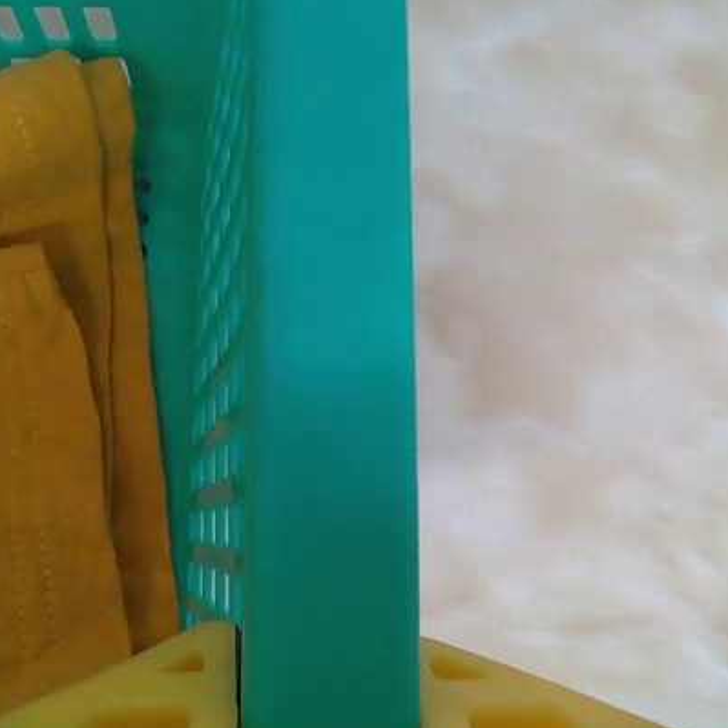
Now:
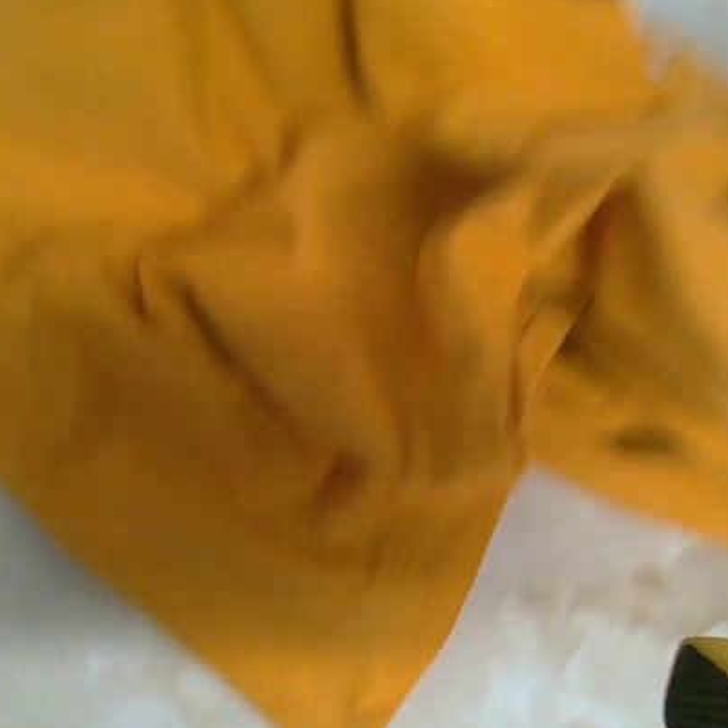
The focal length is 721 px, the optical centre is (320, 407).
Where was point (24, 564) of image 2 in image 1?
out of view
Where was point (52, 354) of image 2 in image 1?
out of view
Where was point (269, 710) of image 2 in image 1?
out of view
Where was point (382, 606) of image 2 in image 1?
out of view
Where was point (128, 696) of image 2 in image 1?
out of view
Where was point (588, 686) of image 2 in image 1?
out of view
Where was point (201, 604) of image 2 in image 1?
out of view
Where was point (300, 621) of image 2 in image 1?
out of view
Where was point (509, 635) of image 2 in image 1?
out of view
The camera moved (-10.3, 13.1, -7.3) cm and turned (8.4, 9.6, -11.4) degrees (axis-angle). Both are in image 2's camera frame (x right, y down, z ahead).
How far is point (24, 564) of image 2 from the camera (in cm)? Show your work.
Same point in image 1: out of view, so can't triangulate
Estimated depth ≈ 16.9 cm
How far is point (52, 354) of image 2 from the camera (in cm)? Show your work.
Same point in image 1: out of view, so can't triangulate
Estimated depth ≈ 18.0 cm
